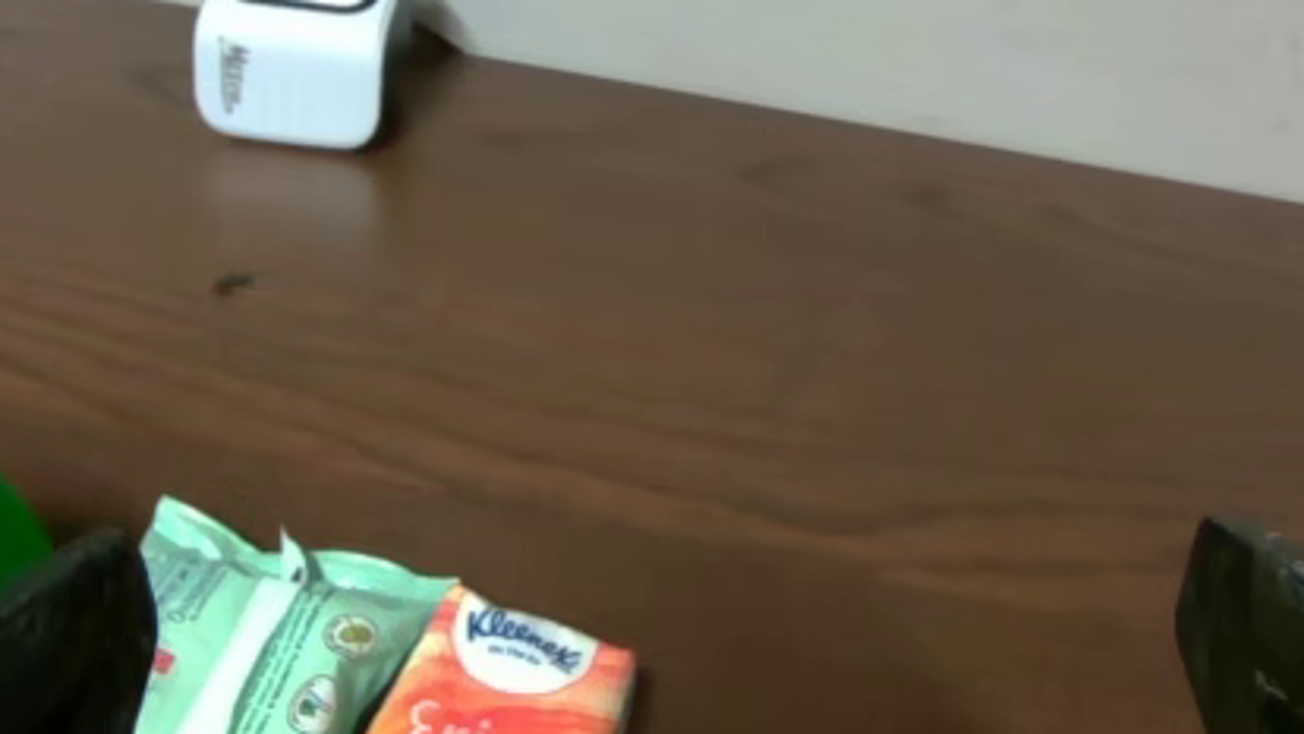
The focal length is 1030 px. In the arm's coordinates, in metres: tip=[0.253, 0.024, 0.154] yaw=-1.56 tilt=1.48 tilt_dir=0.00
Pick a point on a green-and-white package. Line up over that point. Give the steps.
Green-and-white package: at (291, 625)
Spot straight below the gripper: below the image
Error right in the image ≈ -0.070 m
Error up in the image ≈ 0.095 m
Image right, in the arm's axes = (cos(yaw), sin(yaw)) = (cos(-1.56), sin(-1.56)) = (0.011, -1.000)
Image up, in the arm's axes = (-sin(yaw), cos(yaw)) = (1.000, 0.011)
Move = error right · image right + error up · image up = -0.070 · (0.011, -1.000) + 0.095 · (1.000, 0.011) = (0.094, 0.071) m
Target = tip + move = (0.253, 0.024) + (0.094, 0.071) = (0.347, 0.095) m
Distance to move = √(0.094² + 0.071²) = 0.118 m
Lined up to begin with (within 0.02 m)? 0.118 ≥ 0.02, so no
